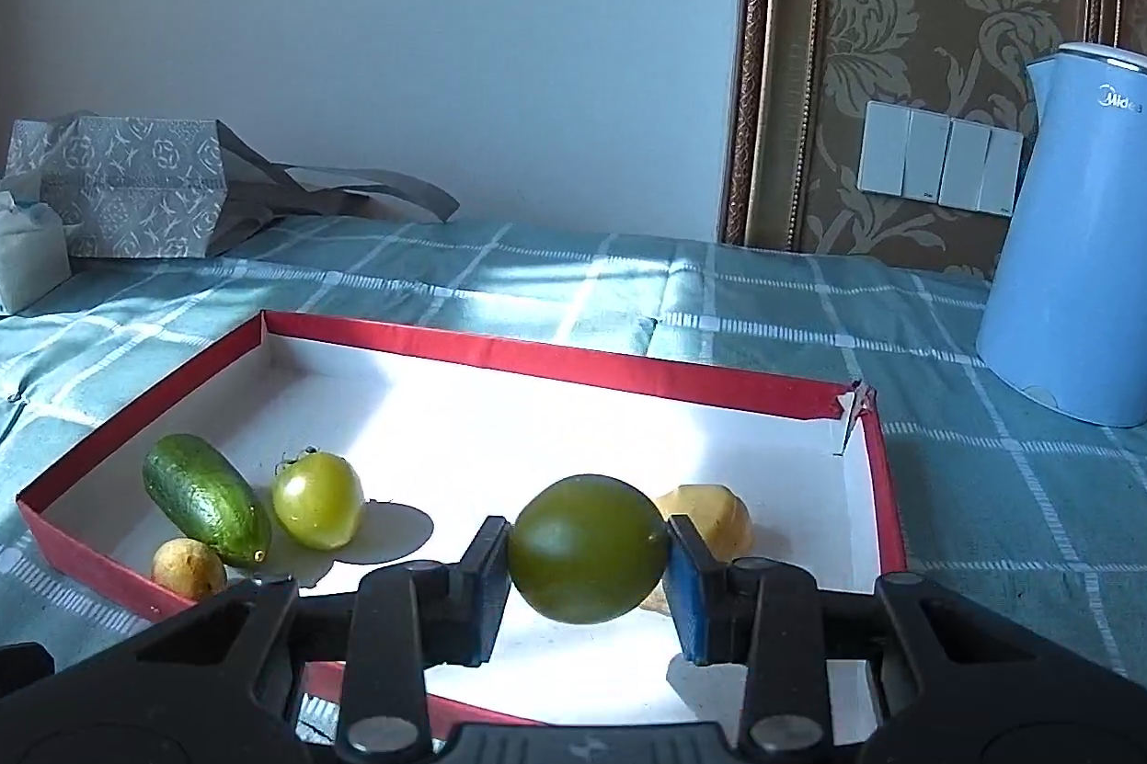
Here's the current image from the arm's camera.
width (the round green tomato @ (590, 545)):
3.1 cm.
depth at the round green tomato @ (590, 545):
12.3 cm.
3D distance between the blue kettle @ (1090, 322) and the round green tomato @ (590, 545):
38.8 cm.
